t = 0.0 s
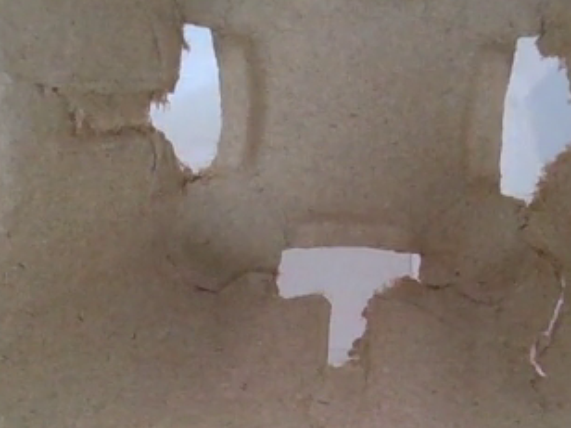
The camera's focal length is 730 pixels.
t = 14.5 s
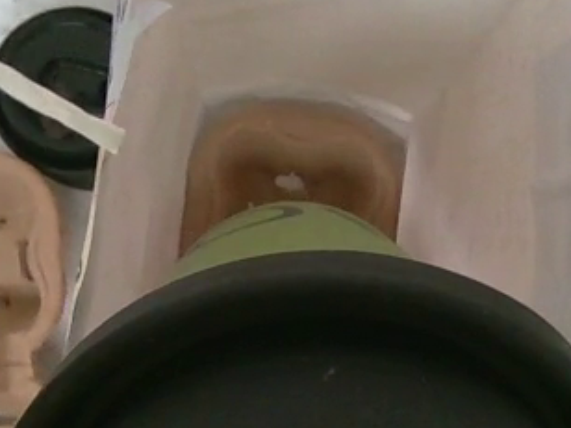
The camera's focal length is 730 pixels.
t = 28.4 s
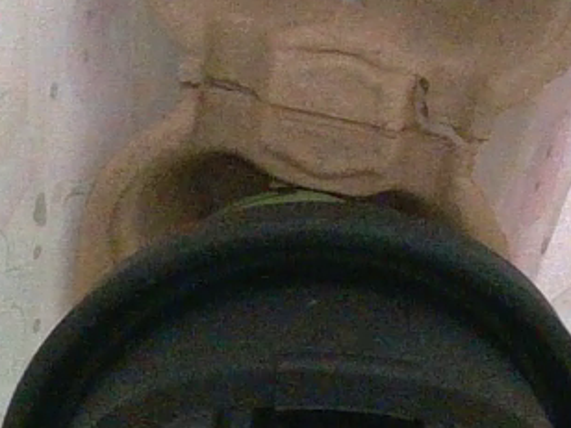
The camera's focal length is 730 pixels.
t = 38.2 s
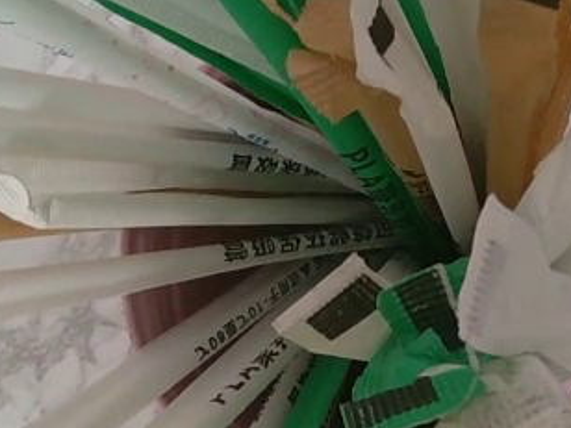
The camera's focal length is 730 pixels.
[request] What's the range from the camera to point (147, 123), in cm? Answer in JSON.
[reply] {"result_cm": 15.4}
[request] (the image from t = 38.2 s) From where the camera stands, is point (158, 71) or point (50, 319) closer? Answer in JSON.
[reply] {"result": "point (158, 71)"}
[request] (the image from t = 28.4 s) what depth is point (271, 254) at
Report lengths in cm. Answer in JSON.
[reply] {"result_cm": 9.7}
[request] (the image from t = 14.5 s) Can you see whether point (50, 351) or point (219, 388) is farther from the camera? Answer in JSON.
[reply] {"result": "point (50, 351)"}
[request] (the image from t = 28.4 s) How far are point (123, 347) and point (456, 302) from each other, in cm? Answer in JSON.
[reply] {"result_cm": 4.5}
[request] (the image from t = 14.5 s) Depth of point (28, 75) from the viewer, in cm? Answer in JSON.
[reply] {"result_cm": 37.5}
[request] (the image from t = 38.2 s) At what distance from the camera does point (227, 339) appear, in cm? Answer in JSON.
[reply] {"result_cm": 16.3}
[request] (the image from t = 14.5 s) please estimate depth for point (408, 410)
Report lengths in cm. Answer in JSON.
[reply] {"result_cm": 7.1}
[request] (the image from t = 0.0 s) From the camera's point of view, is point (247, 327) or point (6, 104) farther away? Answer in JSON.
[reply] {"result": "point (247, 327)"}
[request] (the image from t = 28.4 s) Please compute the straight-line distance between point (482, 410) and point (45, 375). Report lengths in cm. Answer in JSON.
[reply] {"result_cm": 5.5}
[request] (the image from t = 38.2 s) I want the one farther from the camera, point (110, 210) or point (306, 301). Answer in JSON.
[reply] {"result": "point (110, 210)"}
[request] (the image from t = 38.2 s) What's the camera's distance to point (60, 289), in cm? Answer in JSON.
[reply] {"result_cm": 15.4}
